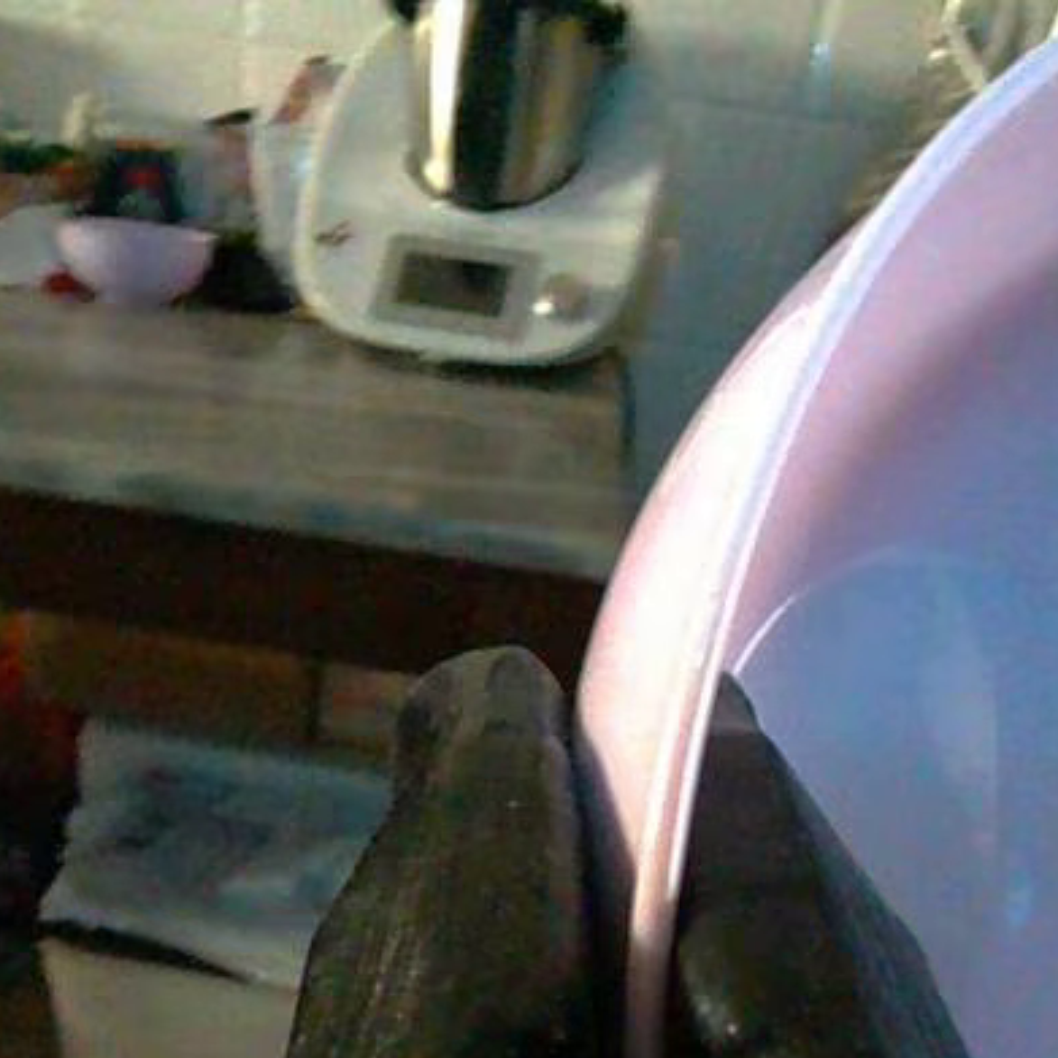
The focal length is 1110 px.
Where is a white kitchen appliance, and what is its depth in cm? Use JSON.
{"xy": [404, 269], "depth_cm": 87.7}
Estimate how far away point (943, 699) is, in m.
0.125
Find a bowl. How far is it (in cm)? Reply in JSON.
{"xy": [133, 263], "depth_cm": 96.7}
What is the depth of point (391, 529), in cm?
52.1
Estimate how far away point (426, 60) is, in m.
0.868
